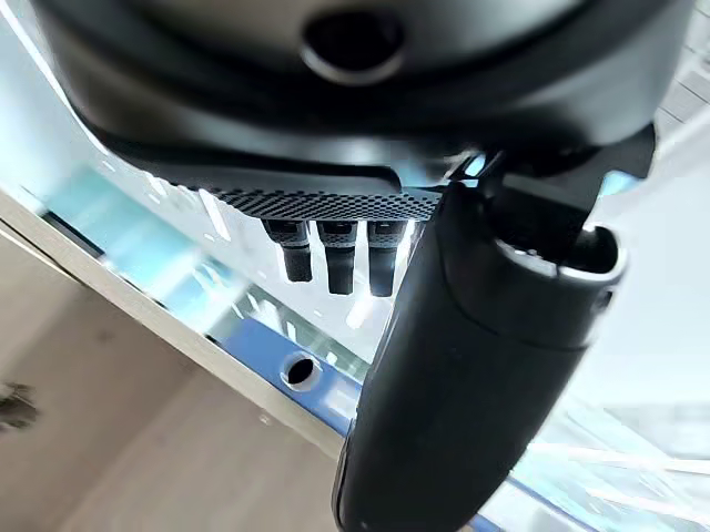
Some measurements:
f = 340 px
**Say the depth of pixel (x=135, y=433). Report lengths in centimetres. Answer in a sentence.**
Pixel (x=135, y=433) has a depth from the camera of 41.4 centimetres.

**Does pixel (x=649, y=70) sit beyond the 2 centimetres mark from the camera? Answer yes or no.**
Yes.

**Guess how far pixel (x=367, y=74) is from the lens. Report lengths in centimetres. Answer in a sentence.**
The distance between the lens and pixel (x=367, y=74) is 4.8 centimetres.

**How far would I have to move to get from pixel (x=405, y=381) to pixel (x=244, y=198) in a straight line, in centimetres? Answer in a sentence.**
The segment joining pixel (x=405, y=381) and pixel (x=244, y=198) has a length of 5.8 centimetres.

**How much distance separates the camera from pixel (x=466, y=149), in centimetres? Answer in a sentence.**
Pixel (x=466, y=149) sits 5.6 centimetres from the camera.

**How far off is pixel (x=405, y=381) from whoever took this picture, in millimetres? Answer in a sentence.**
In camera coordinates, pixel (x=405, y=381) has a depth of 71 millimetres.

